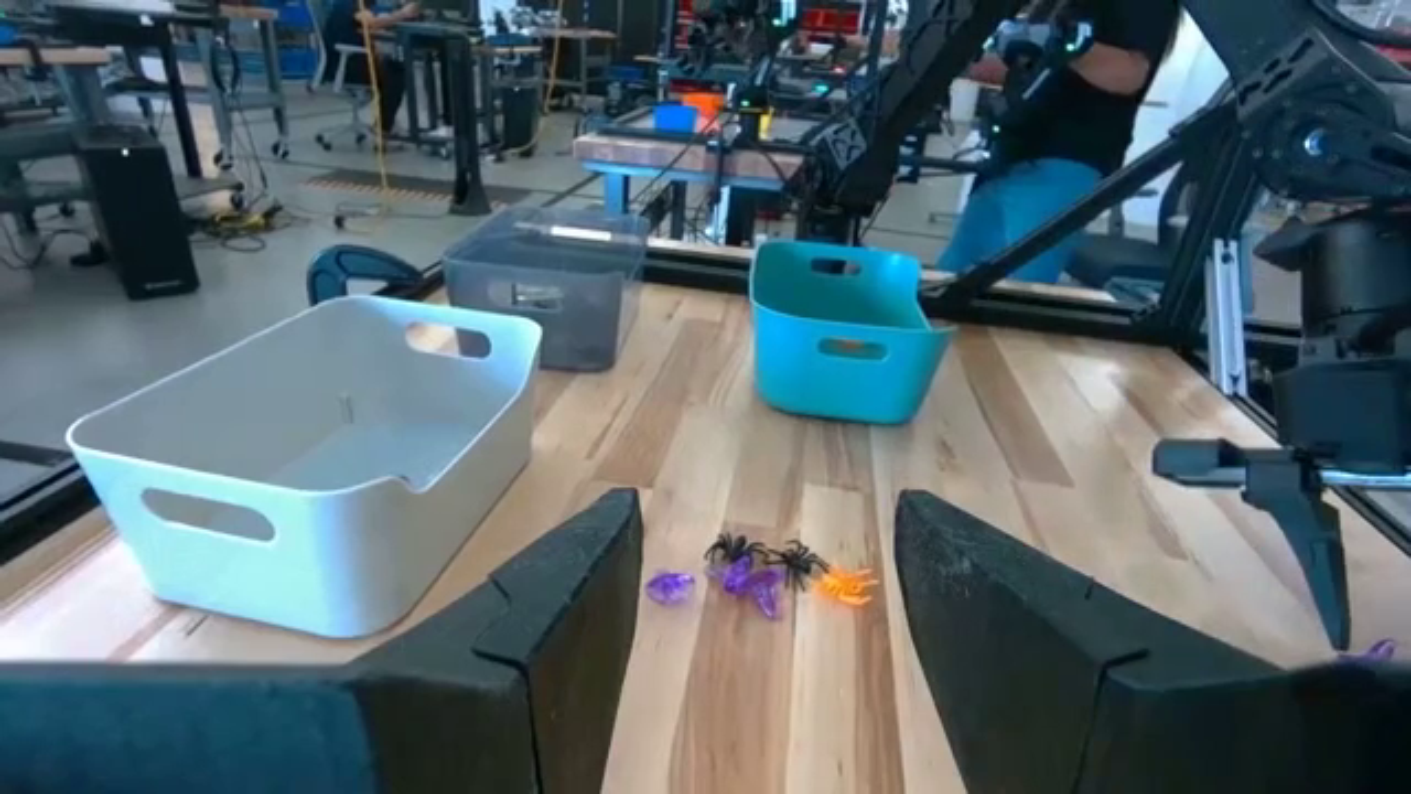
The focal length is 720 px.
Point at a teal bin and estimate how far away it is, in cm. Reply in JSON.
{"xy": [849, 349], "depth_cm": 51.4}
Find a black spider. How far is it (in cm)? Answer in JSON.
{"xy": [801, 563], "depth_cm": 37.0}
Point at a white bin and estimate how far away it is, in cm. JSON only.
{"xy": [300, 470], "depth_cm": 40.5}
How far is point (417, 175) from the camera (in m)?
4.864
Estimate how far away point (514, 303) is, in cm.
52.1
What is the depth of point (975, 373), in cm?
61.7
